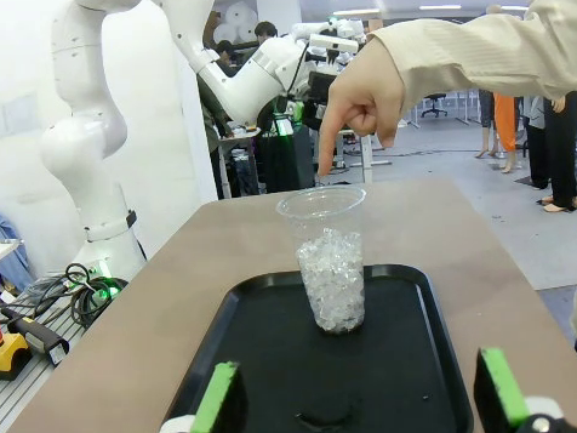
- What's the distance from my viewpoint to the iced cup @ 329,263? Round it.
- 43 centimetres
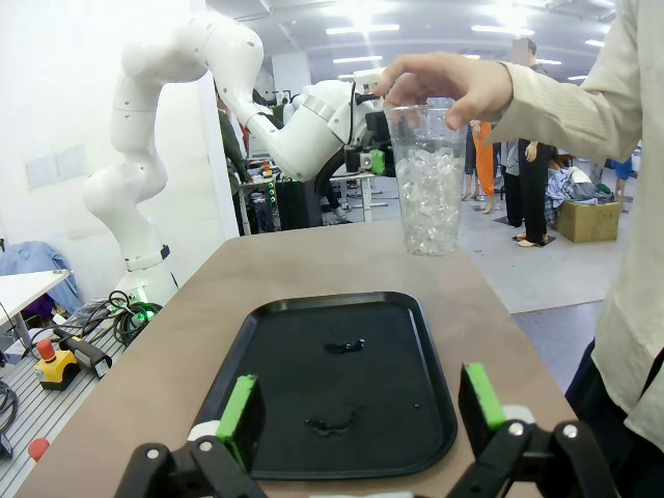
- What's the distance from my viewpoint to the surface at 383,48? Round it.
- 510 centimetres
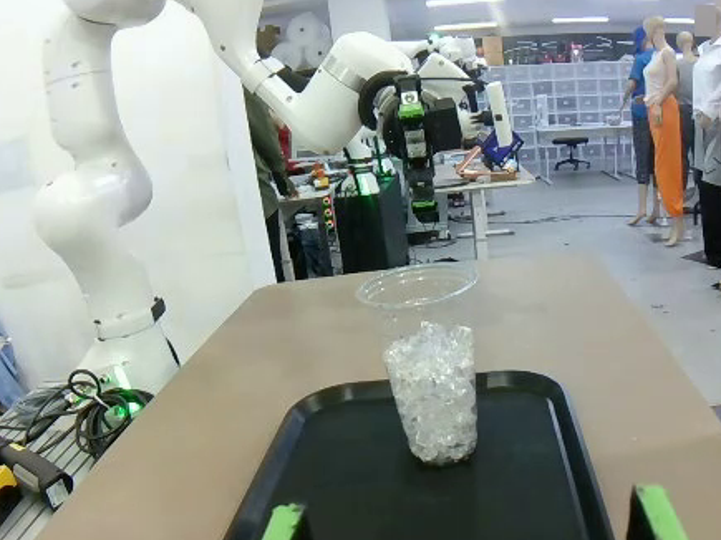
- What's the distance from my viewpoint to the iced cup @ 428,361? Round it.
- 42 centimetres
